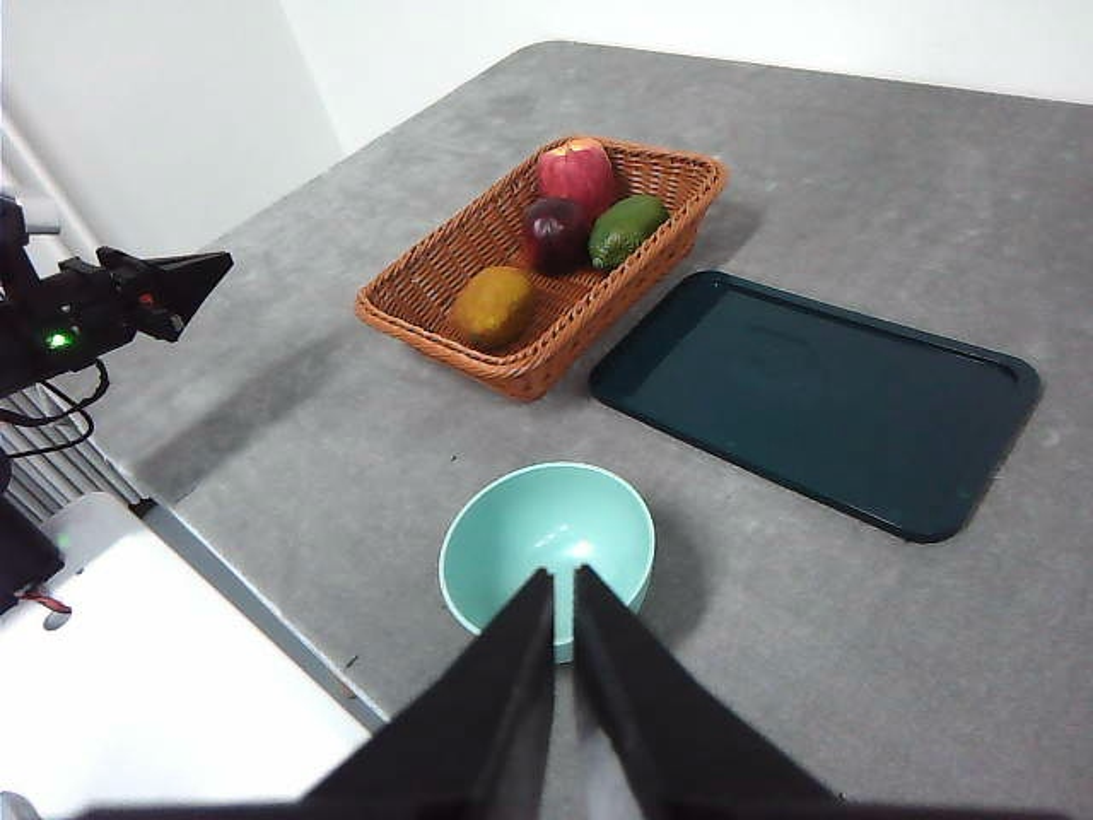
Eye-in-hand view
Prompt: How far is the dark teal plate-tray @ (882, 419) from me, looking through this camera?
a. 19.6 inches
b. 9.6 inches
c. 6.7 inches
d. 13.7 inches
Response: a

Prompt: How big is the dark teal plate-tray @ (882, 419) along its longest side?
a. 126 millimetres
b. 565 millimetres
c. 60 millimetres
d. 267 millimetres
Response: d

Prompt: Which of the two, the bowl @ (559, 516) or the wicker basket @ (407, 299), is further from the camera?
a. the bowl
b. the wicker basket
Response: b

